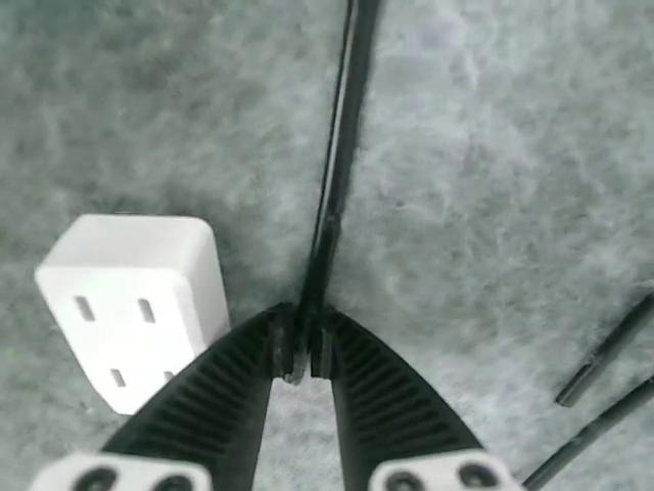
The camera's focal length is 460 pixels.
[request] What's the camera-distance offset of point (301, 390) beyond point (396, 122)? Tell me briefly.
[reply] About 42 mm further away.
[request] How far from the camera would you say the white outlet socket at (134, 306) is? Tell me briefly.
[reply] About 103 mm.
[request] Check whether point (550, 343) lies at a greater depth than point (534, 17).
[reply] yep
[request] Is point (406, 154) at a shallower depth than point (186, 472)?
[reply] nope
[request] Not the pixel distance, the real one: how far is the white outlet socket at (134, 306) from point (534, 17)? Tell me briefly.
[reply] roughly 101 mm
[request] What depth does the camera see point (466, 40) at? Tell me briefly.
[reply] 92 mm.
